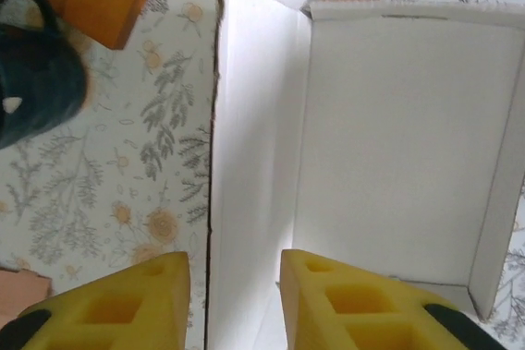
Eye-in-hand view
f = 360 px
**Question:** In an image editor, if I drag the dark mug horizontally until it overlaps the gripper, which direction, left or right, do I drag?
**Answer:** right

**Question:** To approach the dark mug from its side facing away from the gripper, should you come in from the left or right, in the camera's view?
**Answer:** left

